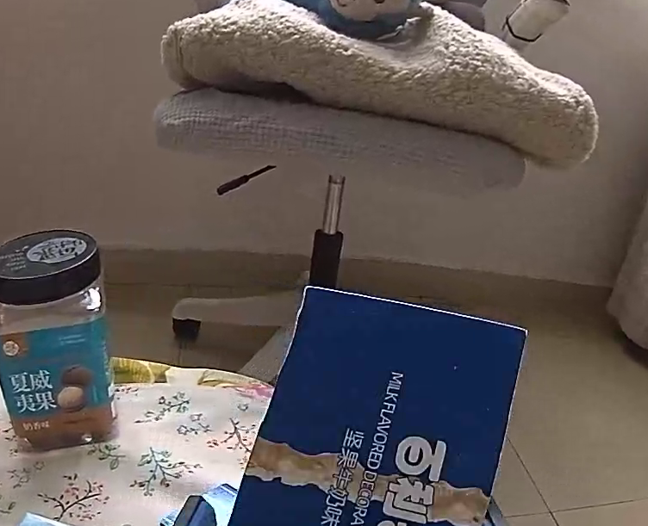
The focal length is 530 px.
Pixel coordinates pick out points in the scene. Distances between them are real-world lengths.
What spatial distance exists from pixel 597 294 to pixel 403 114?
3.764ft

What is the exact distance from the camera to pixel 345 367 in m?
0.114

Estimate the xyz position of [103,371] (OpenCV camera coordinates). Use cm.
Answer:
(-17.0, 7.7, 37.9)

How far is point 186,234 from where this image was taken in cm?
127.6

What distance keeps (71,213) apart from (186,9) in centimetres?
55.4

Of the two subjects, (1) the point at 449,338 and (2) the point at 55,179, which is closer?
(1) the point at 449,338

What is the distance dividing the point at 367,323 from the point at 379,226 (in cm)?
123.5

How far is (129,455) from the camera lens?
37.9cm

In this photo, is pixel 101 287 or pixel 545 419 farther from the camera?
pixel 545 419

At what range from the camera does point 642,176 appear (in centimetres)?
136.0

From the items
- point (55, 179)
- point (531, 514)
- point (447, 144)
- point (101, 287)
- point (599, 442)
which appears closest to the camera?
point (101, 287)

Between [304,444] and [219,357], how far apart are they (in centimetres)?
94.5

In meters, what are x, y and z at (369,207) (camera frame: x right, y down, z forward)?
(0.111, -0.141, 1.321)

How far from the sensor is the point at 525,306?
144.1 centimetres

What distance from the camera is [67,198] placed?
1.187m

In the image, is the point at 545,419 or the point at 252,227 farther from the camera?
the point at 252,227

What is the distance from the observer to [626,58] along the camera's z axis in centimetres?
122.9

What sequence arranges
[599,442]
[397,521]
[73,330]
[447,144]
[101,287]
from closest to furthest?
[397,521] → [73,330] → [101,287] → [447,144] → [599,442]

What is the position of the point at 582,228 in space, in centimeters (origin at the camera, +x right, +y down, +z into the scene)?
(73.7, -12.7, 140.5)

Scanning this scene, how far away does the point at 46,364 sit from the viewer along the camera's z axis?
0.351 m

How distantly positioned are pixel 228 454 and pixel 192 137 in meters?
0.374

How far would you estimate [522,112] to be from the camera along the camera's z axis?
58.6 centimetres

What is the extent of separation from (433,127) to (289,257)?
76.6 centimetres
